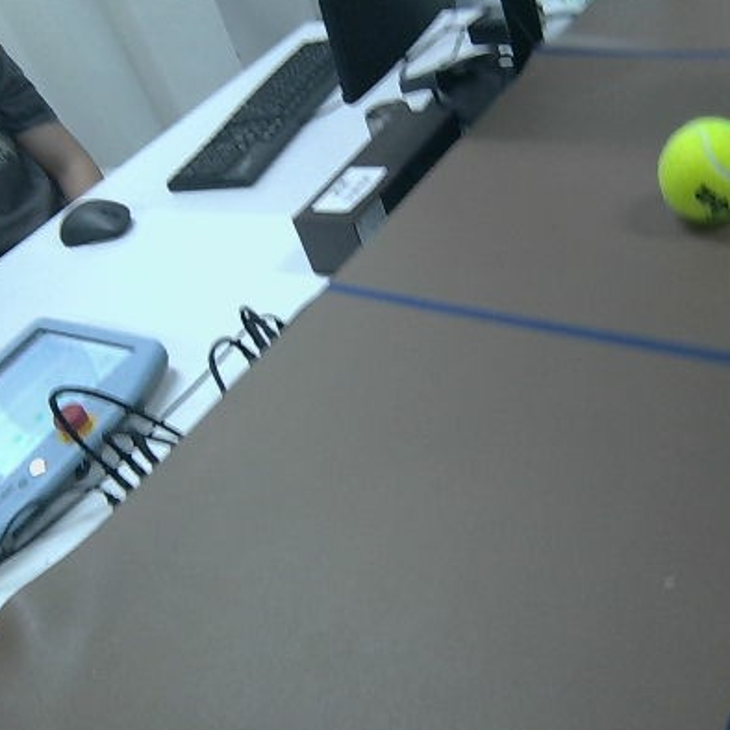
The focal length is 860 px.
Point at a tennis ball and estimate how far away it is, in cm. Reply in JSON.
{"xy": [708, 167], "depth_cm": 58.5}
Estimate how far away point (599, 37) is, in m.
0.92
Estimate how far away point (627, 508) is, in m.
0.46
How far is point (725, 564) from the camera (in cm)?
41.7
